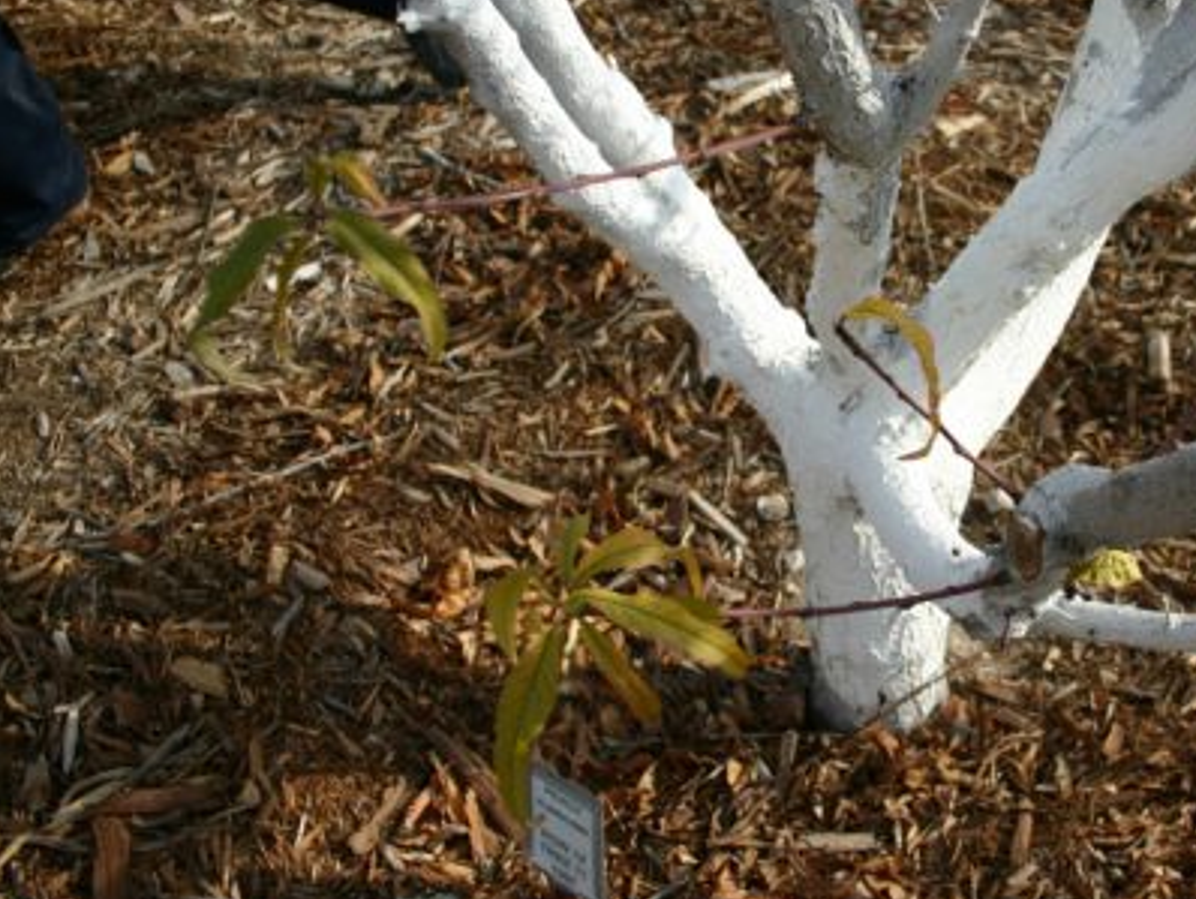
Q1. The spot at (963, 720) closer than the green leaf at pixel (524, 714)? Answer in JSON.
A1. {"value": false}

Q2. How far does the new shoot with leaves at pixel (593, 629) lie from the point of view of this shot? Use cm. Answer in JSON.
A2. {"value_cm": 136.4}

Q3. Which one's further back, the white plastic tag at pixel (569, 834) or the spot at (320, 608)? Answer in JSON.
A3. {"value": "spot at (320, 608)"}

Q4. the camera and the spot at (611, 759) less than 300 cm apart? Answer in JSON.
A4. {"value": true}

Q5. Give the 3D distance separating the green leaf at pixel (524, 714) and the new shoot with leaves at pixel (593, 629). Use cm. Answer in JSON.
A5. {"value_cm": 7.0}

